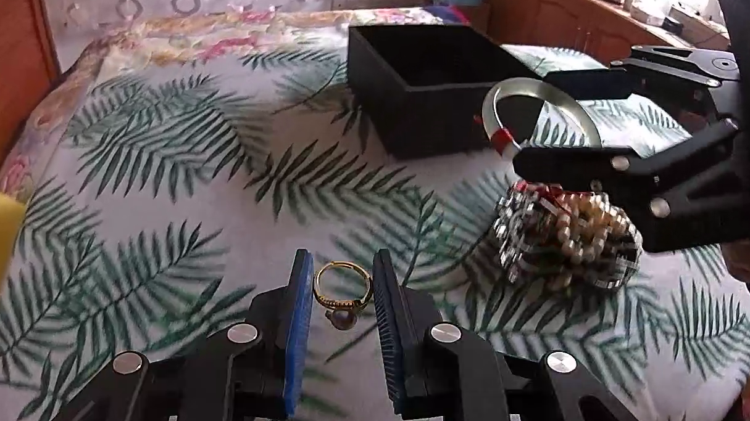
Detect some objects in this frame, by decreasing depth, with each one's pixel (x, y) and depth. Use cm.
- black box: [423, 89], 22.9 cm
- beaded jewelry pile: [553, 235], 18.8 cm

